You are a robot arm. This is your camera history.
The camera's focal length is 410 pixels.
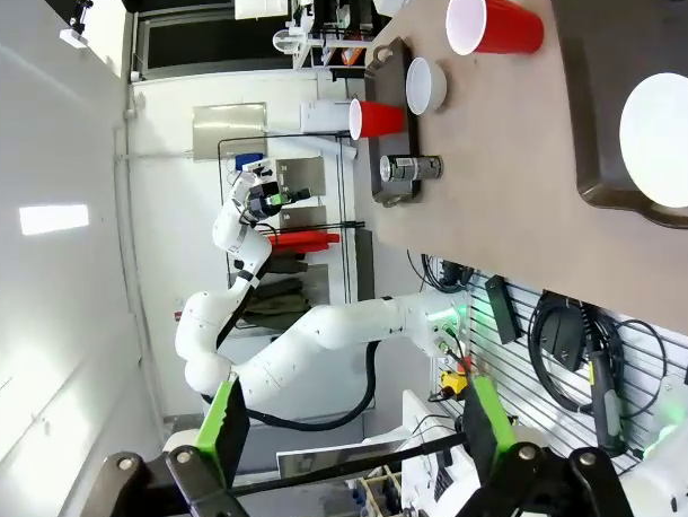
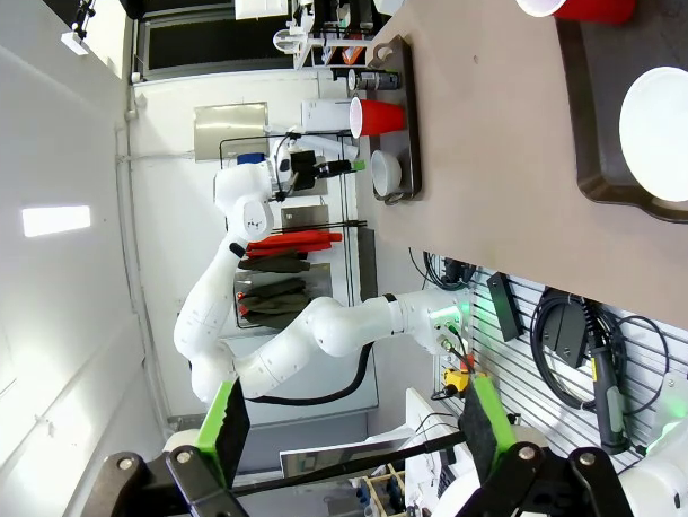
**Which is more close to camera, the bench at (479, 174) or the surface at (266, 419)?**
bench at (479, 174)

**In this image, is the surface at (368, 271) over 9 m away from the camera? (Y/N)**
N

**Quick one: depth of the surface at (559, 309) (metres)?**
0.67

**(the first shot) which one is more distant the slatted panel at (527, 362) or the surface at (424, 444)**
slatted panel at (527, 362)

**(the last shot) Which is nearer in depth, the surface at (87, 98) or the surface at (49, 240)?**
surface at (49, 240)

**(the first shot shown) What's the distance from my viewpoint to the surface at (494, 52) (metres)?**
0.46

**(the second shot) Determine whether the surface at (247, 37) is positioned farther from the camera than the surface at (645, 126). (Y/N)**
Y

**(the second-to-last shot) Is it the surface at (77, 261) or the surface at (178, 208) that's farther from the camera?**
surface at (178, 208)

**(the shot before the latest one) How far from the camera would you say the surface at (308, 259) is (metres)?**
4.45

